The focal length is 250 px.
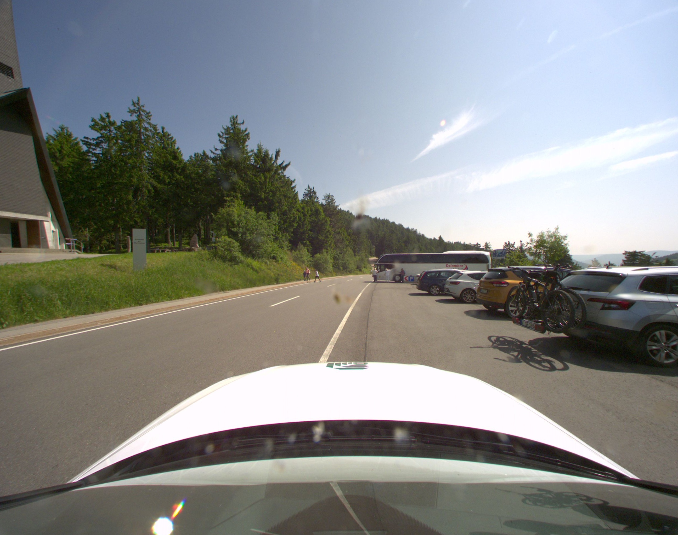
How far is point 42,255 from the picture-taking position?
59.4 feet

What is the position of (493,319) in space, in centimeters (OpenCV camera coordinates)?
(437, 155, 741)

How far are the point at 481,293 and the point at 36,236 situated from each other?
3416 centimetres

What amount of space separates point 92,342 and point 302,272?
1285 inches

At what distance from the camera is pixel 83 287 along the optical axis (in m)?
9.82

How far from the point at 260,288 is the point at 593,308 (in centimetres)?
1816

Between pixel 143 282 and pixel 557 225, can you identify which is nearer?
pixel 143 282

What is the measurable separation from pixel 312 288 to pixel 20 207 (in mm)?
25128

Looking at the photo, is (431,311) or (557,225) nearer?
(431,311)

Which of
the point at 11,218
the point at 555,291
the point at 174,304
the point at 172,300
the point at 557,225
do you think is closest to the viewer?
the point at 555,291

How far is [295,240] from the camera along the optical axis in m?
65.8

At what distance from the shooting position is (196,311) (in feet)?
31.4

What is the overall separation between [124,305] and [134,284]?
108cm

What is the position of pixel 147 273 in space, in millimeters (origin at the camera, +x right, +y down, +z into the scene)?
(-10835, 425, 13994)

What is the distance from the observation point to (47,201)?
2653 cm

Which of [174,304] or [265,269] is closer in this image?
[174,304]

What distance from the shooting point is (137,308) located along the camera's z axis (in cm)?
1047

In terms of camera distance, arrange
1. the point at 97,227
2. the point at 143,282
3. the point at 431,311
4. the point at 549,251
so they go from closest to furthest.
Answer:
the point at 431,311, the point at 143,282, the point at 549,251, the point at 97,227

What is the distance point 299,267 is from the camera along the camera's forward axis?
39.4 m

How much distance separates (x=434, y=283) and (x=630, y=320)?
10554 millimetres

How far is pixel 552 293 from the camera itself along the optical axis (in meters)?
4.51

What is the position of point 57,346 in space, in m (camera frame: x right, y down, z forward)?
(-5.98, 1.65, 5.30)

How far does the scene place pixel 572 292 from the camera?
4255 mm
